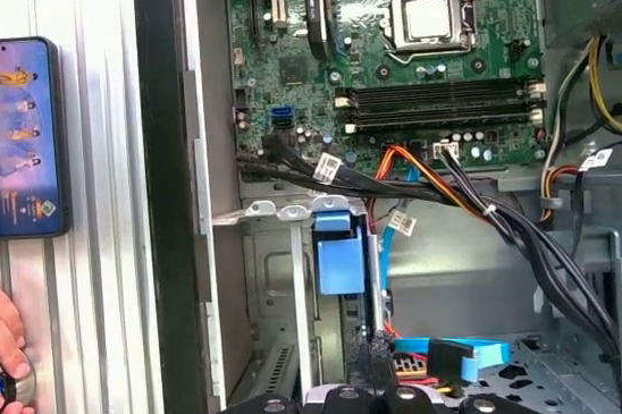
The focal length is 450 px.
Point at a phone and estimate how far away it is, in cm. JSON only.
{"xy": [20, 152], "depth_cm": 36.7}
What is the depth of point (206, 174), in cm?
20.7
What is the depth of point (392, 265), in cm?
37.4
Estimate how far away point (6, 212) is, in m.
0.37
